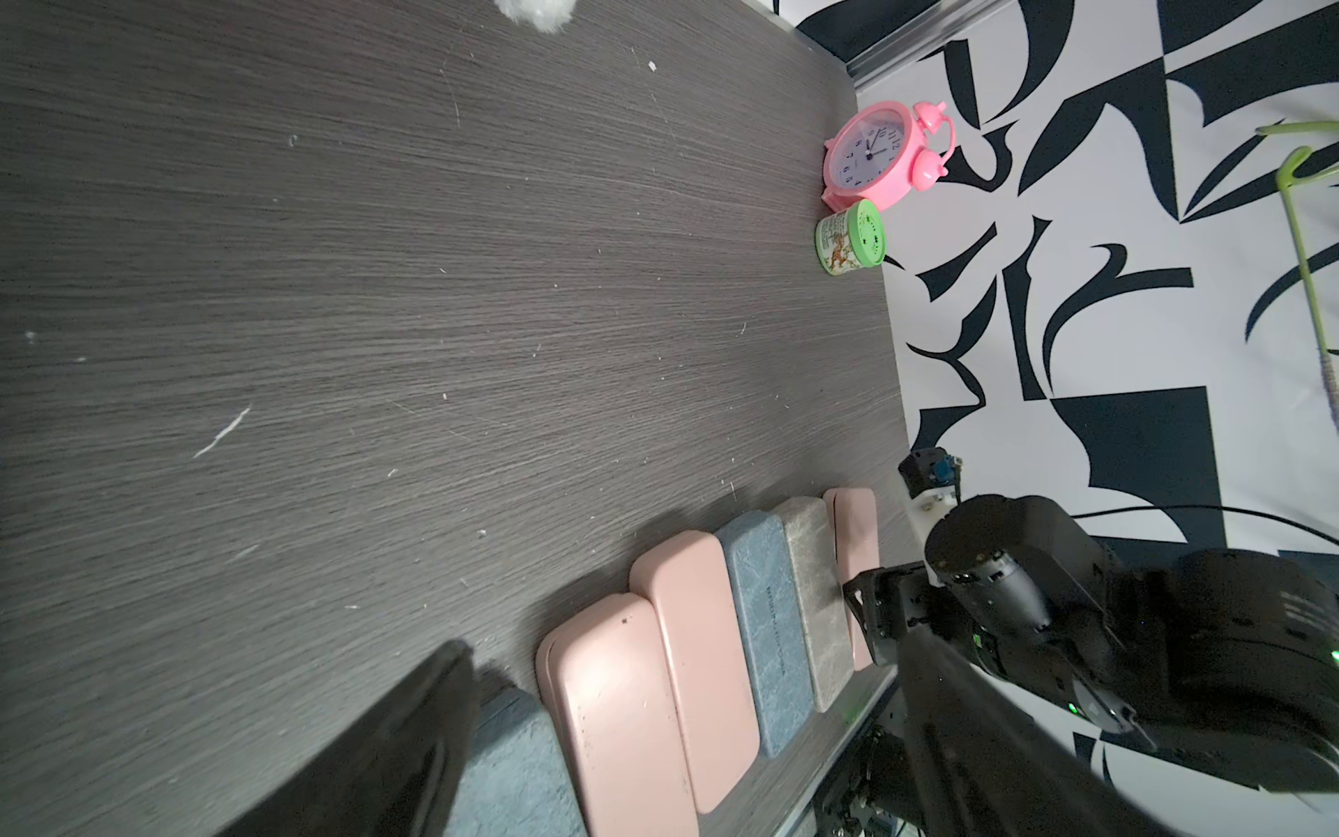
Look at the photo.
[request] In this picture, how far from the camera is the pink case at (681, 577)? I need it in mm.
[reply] Close to 307 mm.
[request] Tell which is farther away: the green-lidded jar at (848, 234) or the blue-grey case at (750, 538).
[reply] The green-lidded jar lies farther out.
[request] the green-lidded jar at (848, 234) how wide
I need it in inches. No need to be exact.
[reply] Looks like 3 in.
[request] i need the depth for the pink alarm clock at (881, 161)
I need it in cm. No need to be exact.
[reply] The pink alarm clock at (881, 161) sits about 51 cm away.
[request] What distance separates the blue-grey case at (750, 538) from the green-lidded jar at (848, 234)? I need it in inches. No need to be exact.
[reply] ~13 in
